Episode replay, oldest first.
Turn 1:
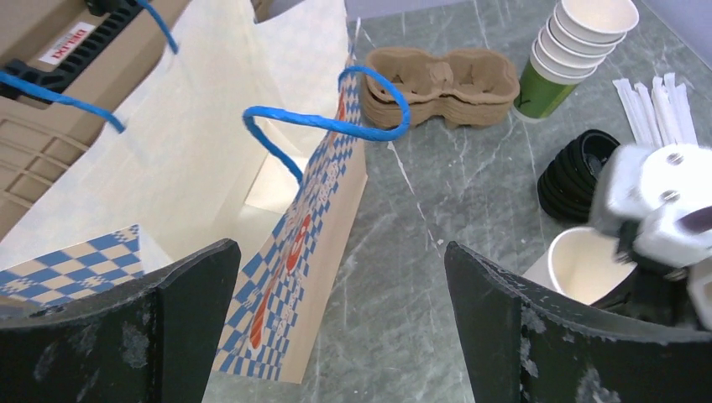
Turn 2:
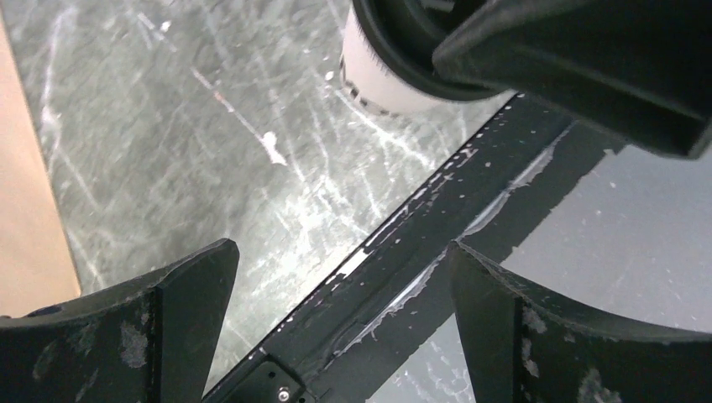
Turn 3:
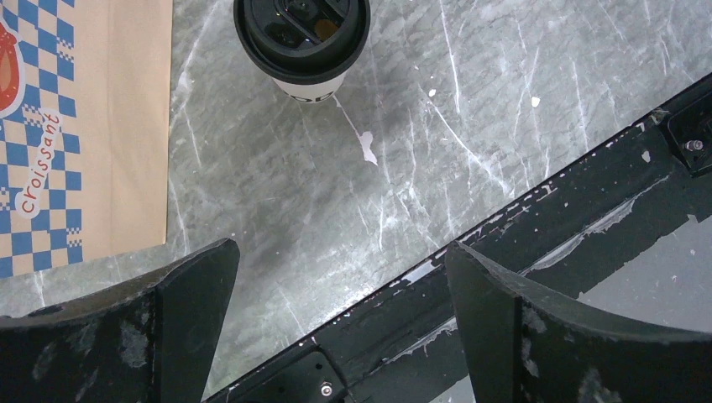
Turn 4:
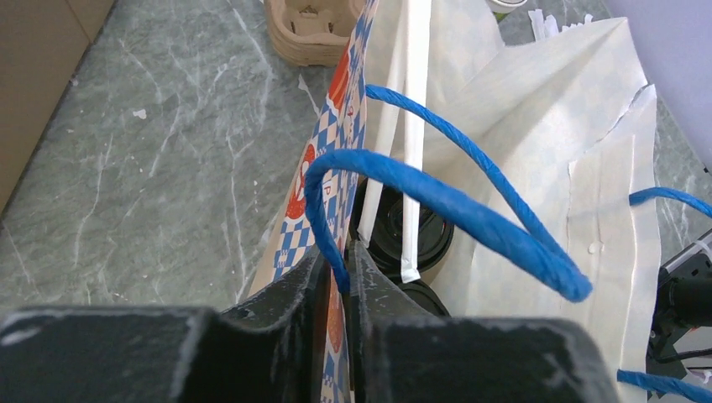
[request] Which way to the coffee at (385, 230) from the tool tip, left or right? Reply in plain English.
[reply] My answer: right.
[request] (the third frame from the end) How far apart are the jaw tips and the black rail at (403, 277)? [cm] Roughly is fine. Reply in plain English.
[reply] Roughly 22 cm.
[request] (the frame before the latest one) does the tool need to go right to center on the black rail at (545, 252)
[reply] Yep.
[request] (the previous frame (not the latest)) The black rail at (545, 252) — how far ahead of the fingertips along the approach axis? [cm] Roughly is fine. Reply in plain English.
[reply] Around 11 cm forward.
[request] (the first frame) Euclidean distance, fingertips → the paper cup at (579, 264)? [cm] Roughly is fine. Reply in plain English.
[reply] About 30 cm from the paper cup at (579, 264).
